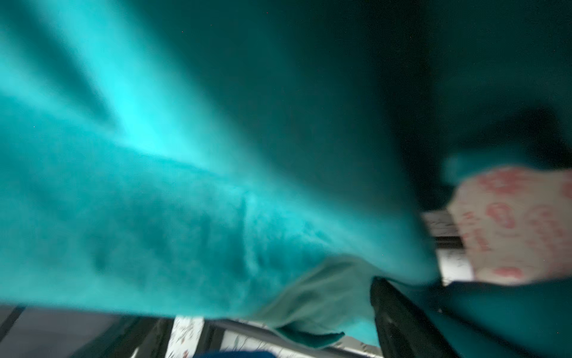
**Question:** distance from camera to the spot at (x=412, y=330), in millimeters? Just the number.
**Answer:** 68

**Question:** How far from the camera would you say the spot at (x=41, y=320) is, in millimeters? Just the number.
**Answer:** 498

**Question:** From the camera's point of view, is the spot at (x=130, y=338) more than 110 millimetres away? Write 1 for yes and 0 for no.
**Answer:** 0

**Question:** I'd like to know the distance between the spot at (x=419, y=332) and the spot at (x=412, y=330). Give it in millimeters. Just the number.
**Answer:** 3

**Question:** Judging by depth only, is the spot at (x=374, y=332) nearer to the viewer than the spot at (x=419, y=332)? Write 1 for yes and 0 for no.
**Answer:** 0

**Question:** please estimate depth for the spot at (x=399, y=319)
Give it in millimeters. Just the number.
**Answer:** 75

